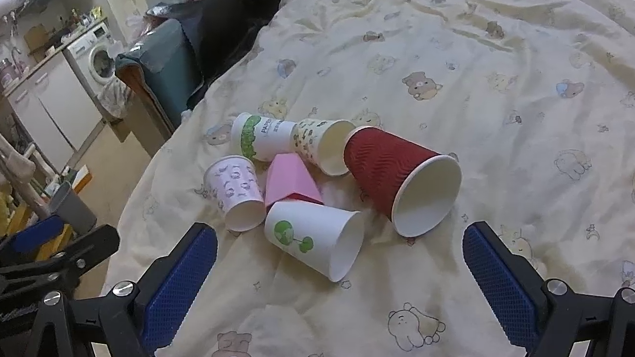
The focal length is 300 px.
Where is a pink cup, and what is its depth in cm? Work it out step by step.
Pixel: (291, 179)
Edge pixels: (265, 182), (312, 178)
Apparent size = sqrt((312 - 265)**2 + (182 - 178)**2) = 47 px
Actual size ~ 5.4 cm
Distance from the camera = focal length * actual size / apparent size = 300 * 5.4 / 47 = 34.5 cm
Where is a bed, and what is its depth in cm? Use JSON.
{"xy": [570, 118], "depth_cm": 32.1}
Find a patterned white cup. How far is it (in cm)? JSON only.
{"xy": [236, 189], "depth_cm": 31.7}
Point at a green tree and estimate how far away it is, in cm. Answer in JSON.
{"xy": [316, 240], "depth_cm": 24.6}
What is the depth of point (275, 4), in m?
1.030
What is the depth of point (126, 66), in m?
0.443
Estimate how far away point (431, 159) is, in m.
0.251
